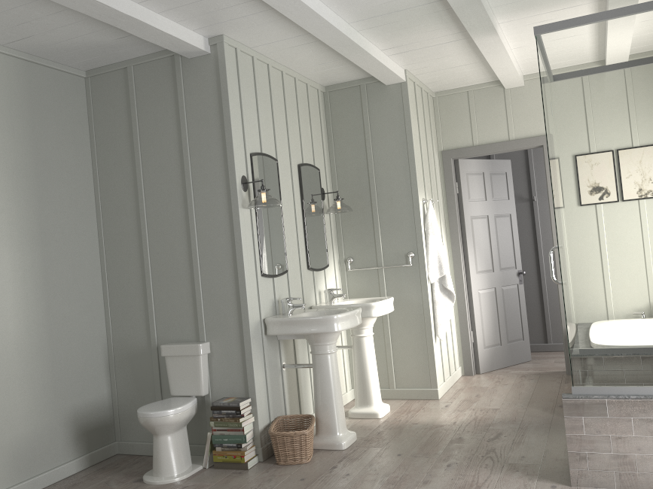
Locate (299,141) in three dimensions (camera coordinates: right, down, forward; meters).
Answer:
(-0.22, -0.83, 5.33)

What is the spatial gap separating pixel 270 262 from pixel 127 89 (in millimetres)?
1583

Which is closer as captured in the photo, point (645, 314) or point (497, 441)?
point (645, 314)

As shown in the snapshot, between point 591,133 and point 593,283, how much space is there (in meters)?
0.75

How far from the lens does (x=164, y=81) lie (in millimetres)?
4490

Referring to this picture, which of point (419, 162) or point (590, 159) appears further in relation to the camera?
point (419, 162)

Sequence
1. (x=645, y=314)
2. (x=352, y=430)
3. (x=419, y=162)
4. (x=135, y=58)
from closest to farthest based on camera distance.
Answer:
1. (x=645, y=314)
2. (x=135, y=58)
3. (x=352, y=430)
4. (x=419, y=162)

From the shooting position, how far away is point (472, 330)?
259 inches

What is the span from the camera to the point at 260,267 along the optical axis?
4.48 meters

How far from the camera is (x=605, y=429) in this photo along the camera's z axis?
340 centimetres

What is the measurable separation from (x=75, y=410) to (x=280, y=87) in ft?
9.09

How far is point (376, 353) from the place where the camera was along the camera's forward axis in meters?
5.82

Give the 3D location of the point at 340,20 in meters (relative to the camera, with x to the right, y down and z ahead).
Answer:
(0.09, -1.42, 4.22)

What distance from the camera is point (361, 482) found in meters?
3.75

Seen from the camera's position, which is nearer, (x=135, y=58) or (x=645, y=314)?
(x=645, y=314)

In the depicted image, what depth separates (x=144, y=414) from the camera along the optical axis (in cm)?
398

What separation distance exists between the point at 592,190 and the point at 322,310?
80.9 inches

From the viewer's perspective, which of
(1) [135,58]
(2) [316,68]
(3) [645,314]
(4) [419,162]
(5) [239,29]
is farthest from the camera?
(4) [419,162]

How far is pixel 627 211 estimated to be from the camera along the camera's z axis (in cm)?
339

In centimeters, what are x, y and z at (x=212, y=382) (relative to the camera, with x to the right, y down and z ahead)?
(-76, 92, 440)

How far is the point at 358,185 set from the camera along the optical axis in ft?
19.2

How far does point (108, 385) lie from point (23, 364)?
2.62 feet

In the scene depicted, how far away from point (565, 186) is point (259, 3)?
1983 mm
